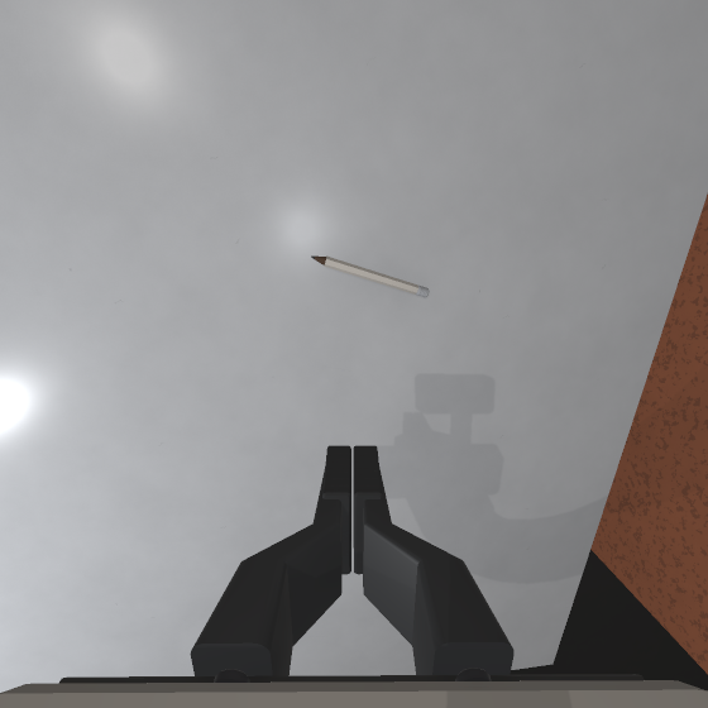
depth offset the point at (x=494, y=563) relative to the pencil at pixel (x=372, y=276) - 5.4 inches.
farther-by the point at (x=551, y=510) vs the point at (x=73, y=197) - 6.8 inches.
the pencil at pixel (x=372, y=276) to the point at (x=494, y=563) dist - 14.0 inches.
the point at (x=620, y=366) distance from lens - 15.6 inches.
